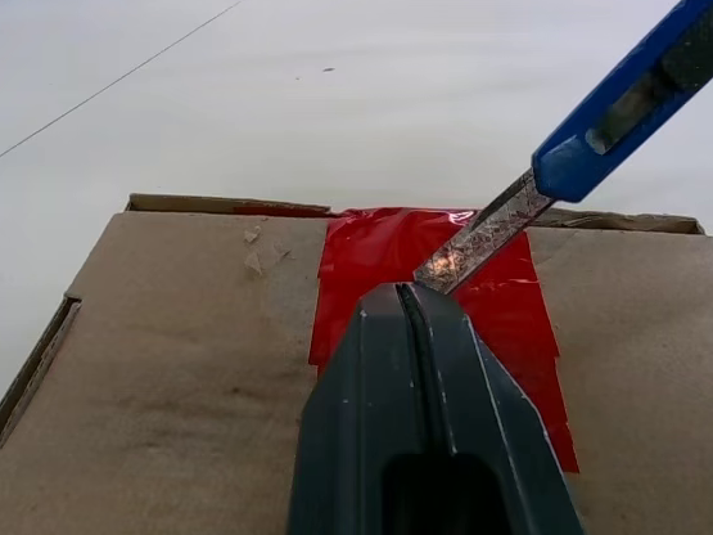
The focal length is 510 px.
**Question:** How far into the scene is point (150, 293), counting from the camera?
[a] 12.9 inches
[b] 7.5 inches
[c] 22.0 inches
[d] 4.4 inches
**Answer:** [d]

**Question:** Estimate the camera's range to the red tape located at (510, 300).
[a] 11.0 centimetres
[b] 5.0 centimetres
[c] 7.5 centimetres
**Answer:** [a]

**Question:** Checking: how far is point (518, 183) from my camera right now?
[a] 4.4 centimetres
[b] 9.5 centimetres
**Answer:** [b]

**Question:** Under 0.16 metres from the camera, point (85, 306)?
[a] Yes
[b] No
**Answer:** [a]

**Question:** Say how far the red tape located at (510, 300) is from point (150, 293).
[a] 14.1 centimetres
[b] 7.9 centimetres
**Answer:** [b]

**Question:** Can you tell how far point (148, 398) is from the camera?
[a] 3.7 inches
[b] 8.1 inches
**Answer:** [a]

